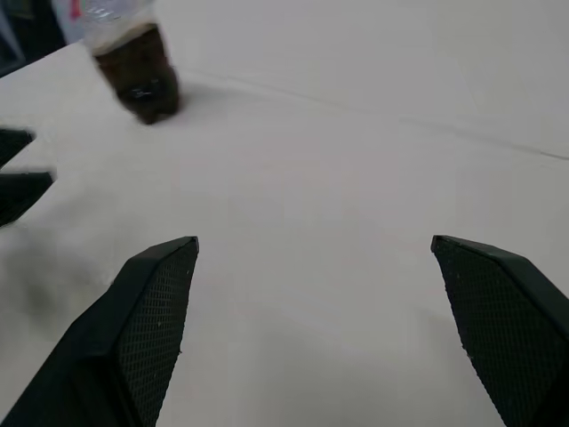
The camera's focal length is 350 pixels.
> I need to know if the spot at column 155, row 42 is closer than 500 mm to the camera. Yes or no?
Yes
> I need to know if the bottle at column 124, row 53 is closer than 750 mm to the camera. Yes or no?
Yes
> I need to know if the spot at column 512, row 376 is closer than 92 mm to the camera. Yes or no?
Yes
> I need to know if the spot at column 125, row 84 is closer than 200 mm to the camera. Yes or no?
No
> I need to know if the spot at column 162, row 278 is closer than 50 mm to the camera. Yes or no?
No
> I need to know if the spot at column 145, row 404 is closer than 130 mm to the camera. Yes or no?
Yes
